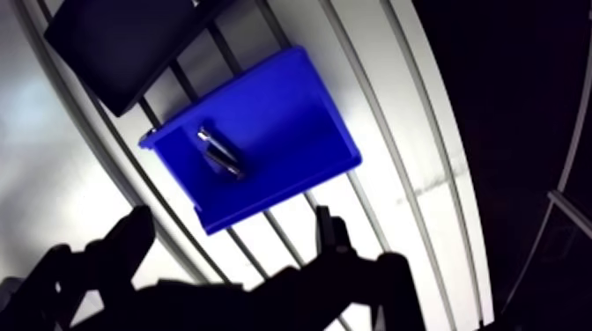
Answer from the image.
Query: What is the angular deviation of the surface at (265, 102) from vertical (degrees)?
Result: 88
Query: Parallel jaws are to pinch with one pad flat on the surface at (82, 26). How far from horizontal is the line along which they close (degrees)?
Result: 87
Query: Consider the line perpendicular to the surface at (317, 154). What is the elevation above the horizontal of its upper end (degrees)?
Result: 3
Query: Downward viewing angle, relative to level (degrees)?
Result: 66
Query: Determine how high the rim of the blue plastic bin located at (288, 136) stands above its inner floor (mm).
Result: 72
